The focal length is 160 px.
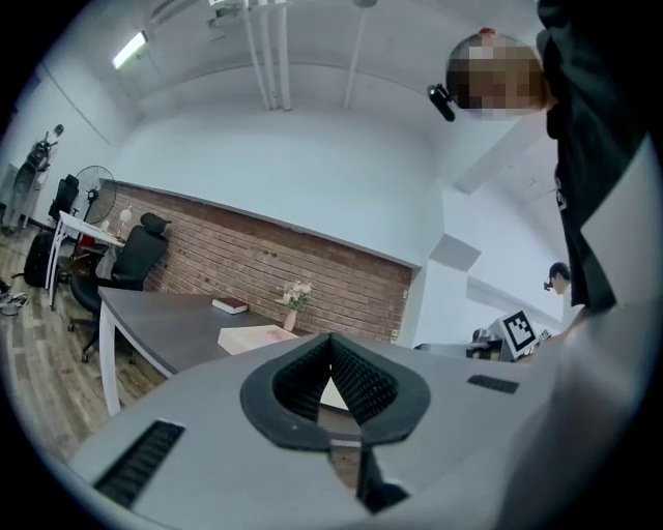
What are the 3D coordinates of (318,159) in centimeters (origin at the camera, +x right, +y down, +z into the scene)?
(-10.6, -87.7, 120.5)

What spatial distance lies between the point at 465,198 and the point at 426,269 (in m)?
0.753

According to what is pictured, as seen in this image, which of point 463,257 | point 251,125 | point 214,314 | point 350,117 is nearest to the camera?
point 214,314

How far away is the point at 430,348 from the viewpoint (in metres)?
0.181

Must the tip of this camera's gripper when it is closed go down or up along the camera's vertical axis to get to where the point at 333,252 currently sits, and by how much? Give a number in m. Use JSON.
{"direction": "up", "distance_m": 0.126}

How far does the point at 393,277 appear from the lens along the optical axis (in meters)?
1.187

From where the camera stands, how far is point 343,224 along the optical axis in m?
1.094

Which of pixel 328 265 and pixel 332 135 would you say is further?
pixel 332 135

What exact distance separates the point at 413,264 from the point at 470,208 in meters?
0.725

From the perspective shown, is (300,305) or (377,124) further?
(377,124)

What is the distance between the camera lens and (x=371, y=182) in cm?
119.8

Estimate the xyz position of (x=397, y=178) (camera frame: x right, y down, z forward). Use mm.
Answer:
(594, -744, 1241)

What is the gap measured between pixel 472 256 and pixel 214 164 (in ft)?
7.726

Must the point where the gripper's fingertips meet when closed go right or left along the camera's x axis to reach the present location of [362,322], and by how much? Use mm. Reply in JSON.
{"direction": "right", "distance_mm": 221}

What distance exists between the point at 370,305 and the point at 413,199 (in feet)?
3.208

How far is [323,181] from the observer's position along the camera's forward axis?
3.797 ft

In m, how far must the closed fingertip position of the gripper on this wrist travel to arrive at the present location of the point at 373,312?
1.102

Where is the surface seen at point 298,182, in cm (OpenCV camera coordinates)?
(-25.1, -62.1, 113.8)

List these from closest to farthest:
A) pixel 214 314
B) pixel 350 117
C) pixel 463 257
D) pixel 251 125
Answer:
pixel 214 314
pixel 463 257
pixel 251 125
pixel 350 117

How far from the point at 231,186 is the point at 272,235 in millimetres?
555

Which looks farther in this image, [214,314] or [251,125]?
[251,125]

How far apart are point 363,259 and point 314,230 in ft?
1.431

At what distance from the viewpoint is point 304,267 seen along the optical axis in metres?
1.142

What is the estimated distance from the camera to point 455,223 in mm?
944

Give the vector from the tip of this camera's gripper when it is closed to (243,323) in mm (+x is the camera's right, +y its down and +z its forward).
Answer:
(-482, 286, 645)

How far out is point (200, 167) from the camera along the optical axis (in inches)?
43.57

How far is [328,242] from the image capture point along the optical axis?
1.200 m
